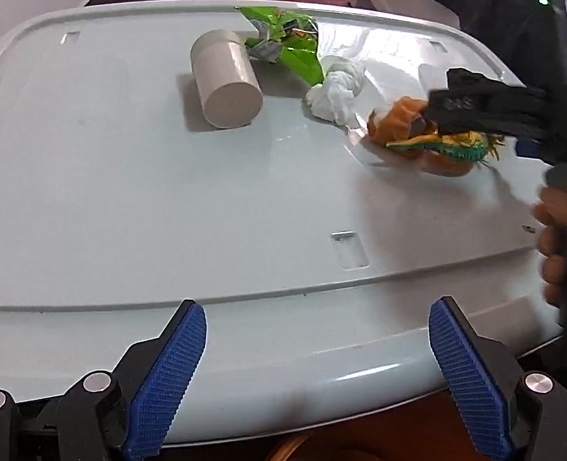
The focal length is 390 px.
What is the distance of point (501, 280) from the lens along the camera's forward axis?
234 millimetres

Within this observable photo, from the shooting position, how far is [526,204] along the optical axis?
0.28 meters

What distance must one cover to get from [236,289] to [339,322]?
0.190 feet

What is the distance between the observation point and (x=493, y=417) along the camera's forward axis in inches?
2.71

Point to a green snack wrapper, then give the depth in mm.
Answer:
(286, 44), 291 mm

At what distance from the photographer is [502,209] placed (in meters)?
0.28

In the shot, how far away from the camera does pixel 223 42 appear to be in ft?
0.94

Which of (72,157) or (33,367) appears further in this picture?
(72,157)

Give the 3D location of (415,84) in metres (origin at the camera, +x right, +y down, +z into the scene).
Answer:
(0.138, -0.155, 0.374)

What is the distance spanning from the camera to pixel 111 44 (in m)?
0.34

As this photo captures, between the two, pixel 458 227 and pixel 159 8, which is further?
pixel 159 8

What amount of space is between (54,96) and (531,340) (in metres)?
0.41

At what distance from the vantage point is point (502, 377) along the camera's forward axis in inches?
3.00

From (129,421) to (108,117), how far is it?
0.26m

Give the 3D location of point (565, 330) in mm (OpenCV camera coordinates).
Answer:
(130, 49, 142)

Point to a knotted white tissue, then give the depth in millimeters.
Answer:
[337,94], 295 millimeters

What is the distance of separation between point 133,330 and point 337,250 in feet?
0.41

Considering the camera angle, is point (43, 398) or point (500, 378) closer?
point (500, 378)

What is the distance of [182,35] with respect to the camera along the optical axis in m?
0.36

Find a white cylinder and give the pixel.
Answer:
(226, 79)
